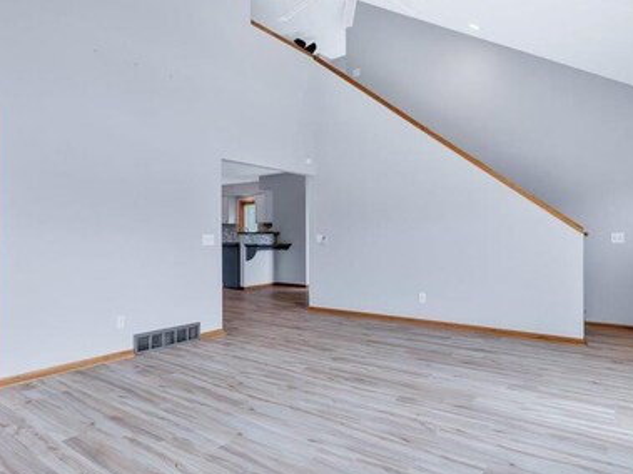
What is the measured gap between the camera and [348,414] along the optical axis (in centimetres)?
289

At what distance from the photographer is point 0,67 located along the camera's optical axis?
3.28 meters

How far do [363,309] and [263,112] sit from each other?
9.88 feet

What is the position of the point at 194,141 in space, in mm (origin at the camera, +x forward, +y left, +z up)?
(4806, 1345, 1041)

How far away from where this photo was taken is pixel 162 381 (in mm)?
3459

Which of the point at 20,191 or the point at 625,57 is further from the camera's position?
the point at 625,57

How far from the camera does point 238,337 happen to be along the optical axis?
5.00 meters

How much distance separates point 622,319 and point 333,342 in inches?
149

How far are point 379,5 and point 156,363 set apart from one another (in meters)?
7.14

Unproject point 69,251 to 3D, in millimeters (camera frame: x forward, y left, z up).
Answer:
(3682, 2139, -123)

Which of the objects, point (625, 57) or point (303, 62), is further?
point (303, 62)

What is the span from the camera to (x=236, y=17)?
17.5 ft

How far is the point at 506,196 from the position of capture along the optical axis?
17.7 ft

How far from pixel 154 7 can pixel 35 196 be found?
2.28 meters

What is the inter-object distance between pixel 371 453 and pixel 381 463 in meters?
0.11

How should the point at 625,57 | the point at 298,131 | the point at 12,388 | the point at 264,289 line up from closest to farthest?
1. the point at 12,388
2. the point at 625,57
3. the point at 298,131
4. the point at 264,289

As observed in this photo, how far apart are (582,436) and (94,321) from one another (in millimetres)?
3752

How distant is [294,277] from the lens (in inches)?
394

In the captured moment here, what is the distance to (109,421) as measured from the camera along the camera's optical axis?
106 inches

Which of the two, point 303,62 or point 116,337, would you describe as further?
point 303,62

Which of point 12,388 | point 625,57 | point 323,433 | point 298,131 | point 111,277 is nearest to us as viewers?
point 323,433

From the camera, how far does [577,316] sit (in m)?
5.00

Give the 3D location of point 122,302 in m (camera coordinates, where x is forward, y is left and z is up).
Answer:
(4.11, 1.87, -0.63)
